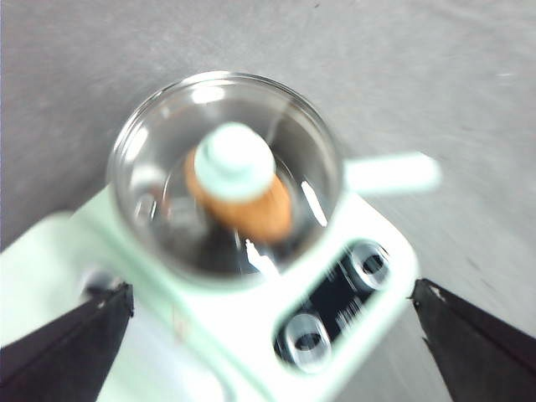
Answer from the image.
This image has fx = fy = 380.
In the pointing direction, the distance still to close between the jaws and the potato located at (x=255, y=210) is 136 mm.
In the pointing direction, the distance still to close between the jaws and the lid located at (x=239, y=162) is 110 mm.
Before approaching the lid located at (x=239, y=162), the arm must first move 22 mm to the left and 15 mm up.
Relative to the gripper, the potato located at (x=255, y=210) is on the left.
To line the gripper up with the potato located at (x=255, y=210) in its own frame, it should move 14 mm to the left and 26 mm down.
